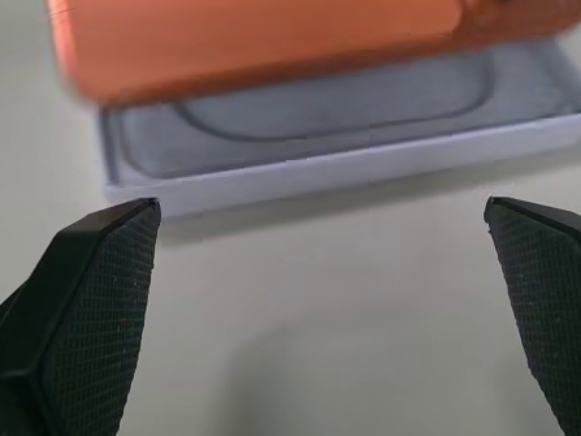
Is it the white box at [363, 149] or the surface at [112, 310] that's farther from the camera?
The white box at [363, 149]
